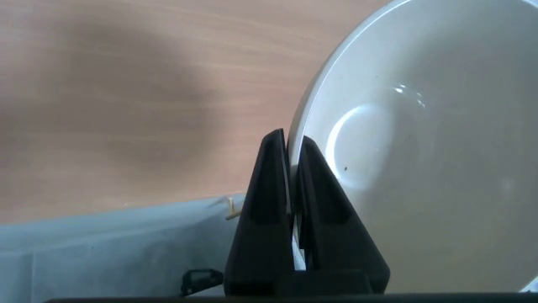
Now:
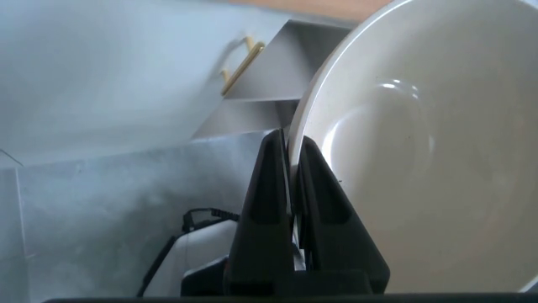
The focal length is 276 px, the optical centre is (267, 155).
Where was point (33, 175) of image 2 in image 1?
[45, 255]
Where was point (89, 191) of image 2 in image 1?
[97, 270]
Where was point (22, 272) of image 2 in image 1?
out of view
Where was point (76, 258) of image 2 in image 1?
out of view
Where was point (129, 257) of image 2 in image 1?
out of view
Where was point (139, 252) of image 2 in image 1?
out of view
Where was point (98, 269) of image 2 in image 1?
out of view
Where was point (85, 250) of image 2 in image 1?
out of view
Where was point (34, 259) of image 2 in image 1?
out of view
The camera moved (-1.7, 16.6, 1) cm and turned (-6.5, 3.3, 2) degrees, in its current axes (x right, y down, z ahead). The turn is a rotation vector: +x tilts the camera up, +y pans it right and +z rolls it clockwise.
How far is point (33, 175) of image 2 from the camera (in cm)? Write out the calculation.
Match in image 1: (45, 255)
Lens distortion: small
Without the rotation = (45, 255) rotated by (6.5, -3.3, -2) degrees = (30, 233)
Shift in y = 233 − 175 = 58 px
Pixels from centre = 233 − 155 = 78 px
Depth = (focal length × move down − pixels from centre × move ahead) / shift = (276 × 16.6 − 78 × 1) / 58 = (4581.6 − 78) / 58 = 4503.6 / 58 = 77.6 cm
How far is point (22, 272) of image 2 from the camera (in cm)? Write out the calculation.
Match in image 1: out of view, so can't triangulate
Depth by eye ≈ 70.1 cm
